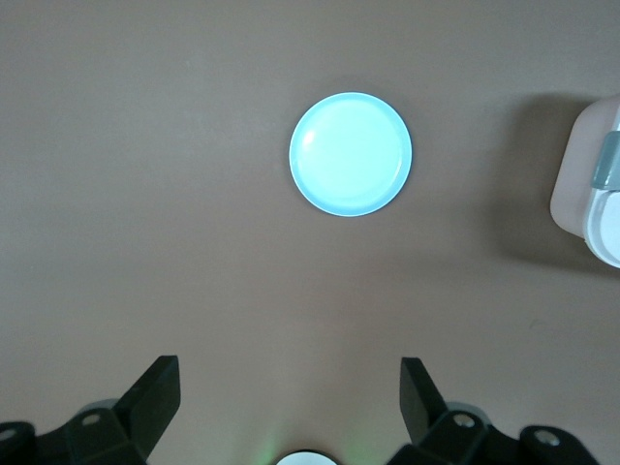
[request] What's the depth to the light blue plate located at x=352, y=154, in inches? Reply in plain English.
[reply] From the lens, the light blue plate located at x=352, y=154 is about 23.0 in away.
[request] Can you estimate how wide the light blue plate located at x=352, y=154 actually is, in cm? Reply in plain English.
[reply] Edge to edge, the light blue plate located at x=352, y=154 spans 18.6 cm.
